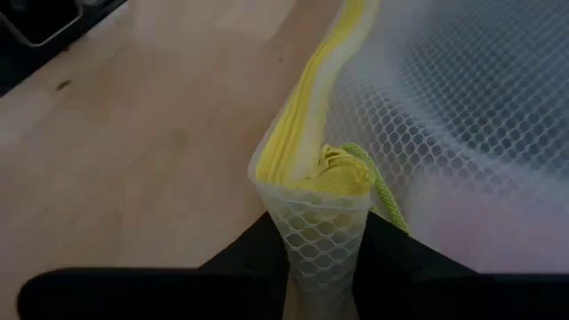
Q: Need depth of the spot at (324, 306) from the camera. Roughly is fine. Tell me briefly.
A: The depth of the spot at (324, 306) is 9 cm.
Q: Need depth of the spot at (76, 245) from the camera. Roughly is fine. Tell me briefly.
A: The depth of the spot at (76, 245) is 12 cm.
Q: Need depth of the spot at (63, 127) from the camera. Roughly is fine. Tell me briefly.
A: The depth of the spot at (63, 127) is 15 cm.
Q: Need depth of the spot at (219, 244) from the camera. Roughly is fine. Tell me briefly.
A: The depth of the spot at (219, 244) is 12 cm.
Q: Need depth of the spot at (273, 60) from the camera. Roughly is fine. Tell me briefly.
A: The depth of the spot at (273, 60) is 18 cm.
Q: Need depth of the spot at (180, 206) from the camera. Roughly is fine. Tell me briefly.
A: The depth of the spot at (180, 206) is 13 cm.
